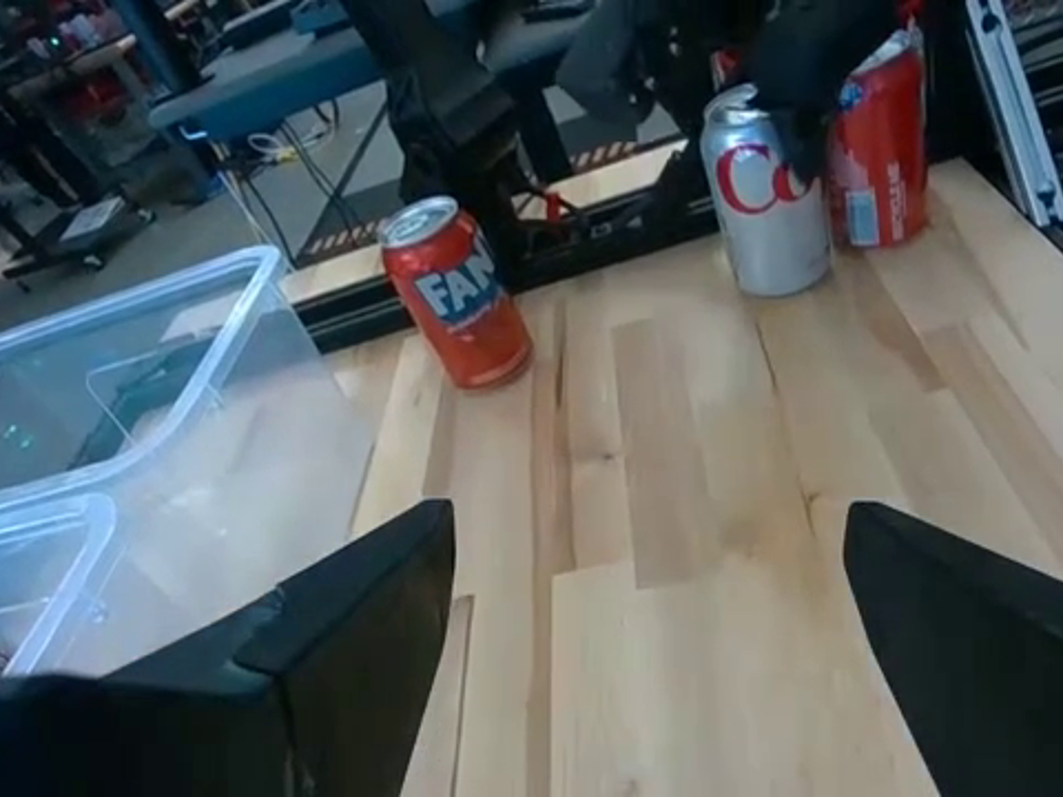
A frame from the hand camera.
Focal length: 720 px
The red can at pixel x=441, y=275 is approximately 5.9 centimeters in width.
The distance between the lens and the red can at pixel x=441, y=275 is 43.8 centimeters.
